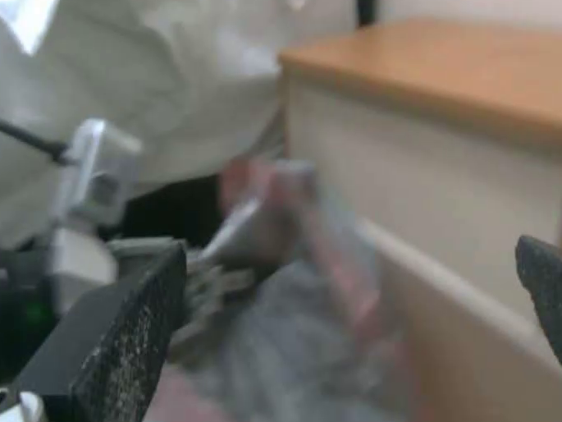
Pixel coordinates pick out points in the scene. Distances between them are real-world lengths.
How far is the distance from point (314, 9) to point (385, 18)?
7.16 inches

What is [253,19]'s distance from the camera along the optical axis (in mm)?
611

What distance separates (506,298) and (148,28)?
0.42m

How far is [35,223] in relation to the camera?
0.37m

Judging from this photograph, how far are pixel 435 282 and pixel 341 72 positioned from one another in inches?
8.41

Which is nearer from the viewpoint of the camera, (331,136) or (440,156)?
(440,156)

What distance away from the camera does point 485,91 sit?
35.7 centimetres

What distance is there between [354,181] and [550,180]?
23.6cm

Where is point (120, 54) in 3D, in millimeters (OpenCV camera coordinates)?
(-161, -117, 422)

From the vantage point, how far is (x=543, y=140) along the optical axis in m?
0.32

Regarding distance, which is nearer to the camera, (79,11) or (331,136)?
(79,11)

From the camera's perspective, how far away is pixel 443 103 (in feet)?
1.21

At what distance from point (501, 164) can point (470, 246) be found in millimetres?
77

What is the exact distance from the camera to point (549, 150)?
31.7 centimetres

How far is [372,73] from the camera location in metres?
0.43

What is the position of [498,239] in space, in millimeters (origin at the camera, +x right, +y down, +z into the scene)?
(215, 21, 374)

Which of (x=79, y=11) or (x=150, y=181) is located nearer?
(x=79, y=11)

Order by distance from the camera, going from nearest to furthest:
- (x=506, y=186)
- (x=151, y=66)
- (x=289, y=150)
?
(x=506, y=186), (x=151, y=66), (x=289, y=150)

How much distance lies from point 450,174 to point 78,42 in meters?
0.37

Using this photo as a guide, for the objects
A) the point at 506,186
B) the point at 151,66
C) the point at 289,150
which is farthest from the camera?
the point at 289,150

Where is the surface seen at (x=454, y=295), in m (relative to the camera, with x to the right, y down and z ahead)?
(0.196, 0.072, 0.431)

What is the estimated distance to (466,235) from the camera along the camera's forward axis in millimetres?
402

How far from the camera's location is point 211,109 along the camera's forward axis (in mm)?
593
